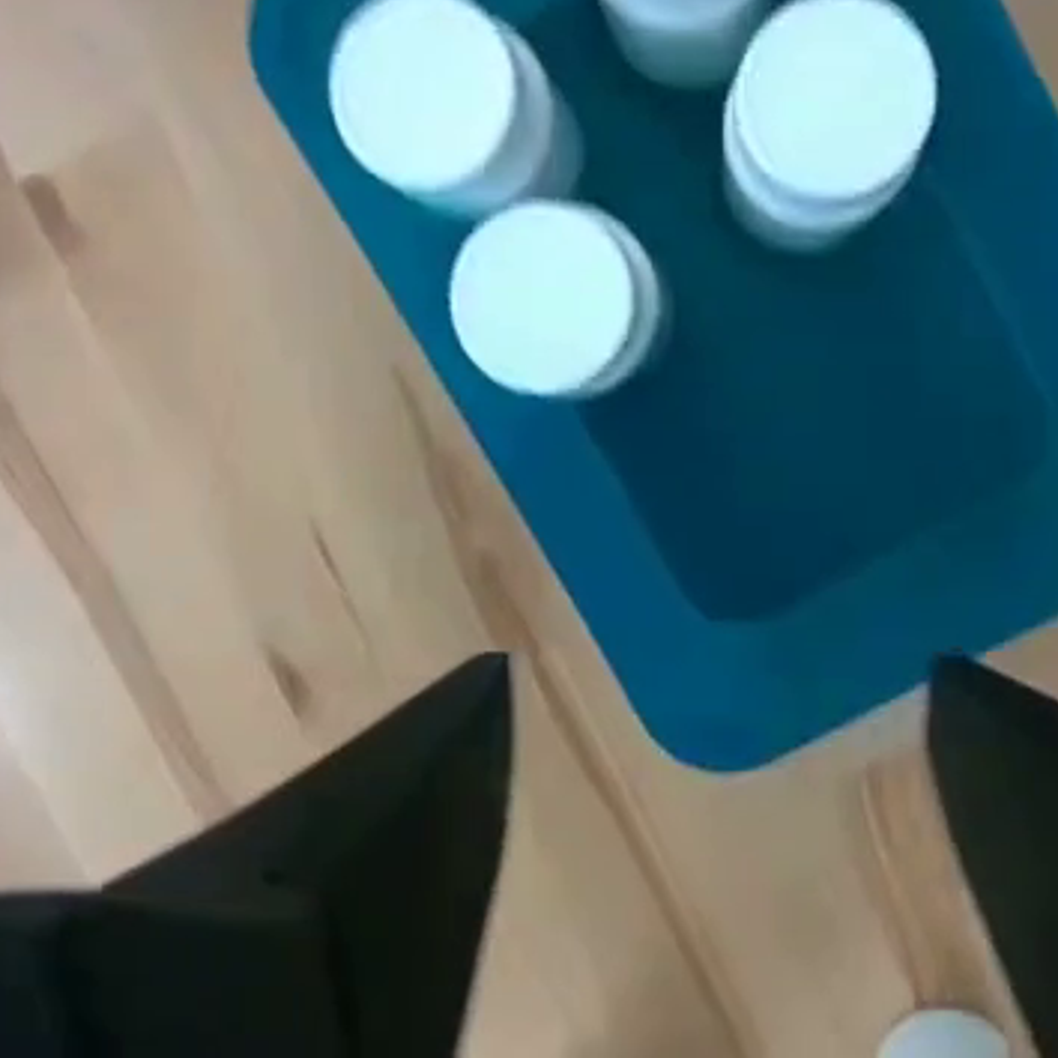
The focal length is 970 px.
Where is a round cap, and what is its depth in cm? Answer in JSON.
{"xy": [838, 82], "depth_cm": 17.0}
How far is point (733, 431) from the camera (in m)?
0.253
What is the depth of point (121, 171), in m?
0.255
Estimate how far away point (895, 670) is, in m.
0.205
